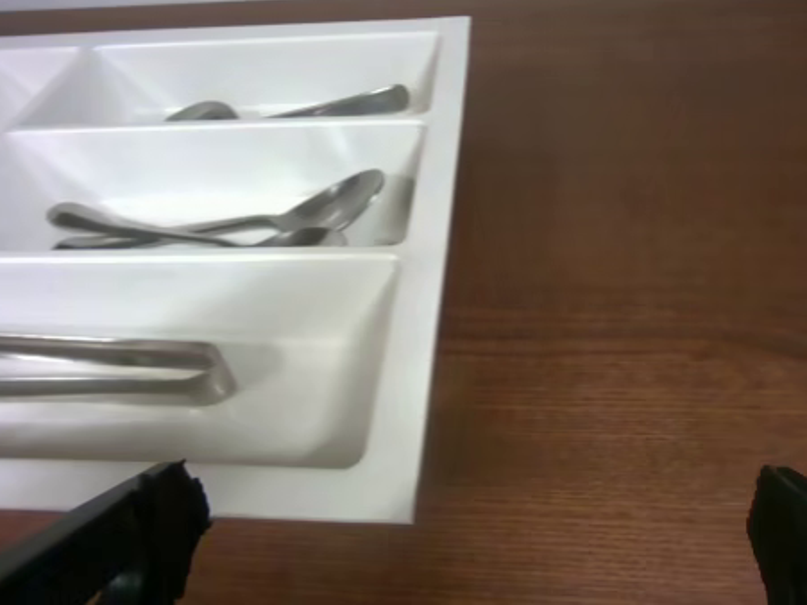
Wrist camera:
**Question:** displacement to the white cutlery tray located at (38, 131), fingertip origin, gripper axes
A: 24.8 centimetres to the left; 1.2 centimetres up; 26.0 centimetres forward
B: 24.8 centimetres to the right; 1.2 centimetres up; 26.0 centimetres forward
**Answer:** A

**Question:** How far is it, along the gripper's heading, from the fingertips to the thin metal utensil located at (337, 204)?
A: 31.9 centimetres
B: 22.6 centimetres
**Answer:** B

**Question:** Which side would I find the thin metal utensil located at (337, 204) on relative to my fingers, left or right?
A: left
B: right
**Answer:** A

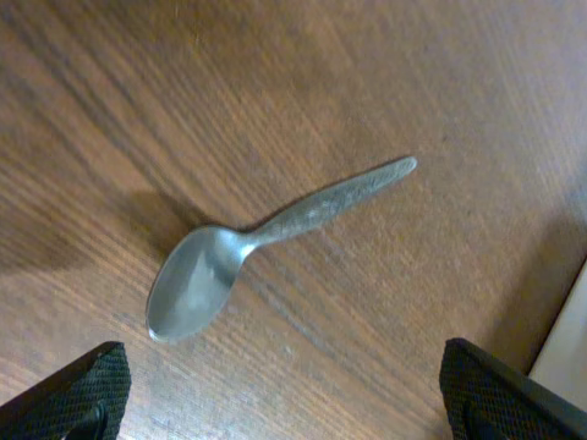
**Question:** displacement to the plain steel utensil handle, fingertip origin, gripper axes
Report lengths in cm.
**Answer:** 1.5 centimetres to the right; 1.0 centimetres up; 7.2 centimetres forward

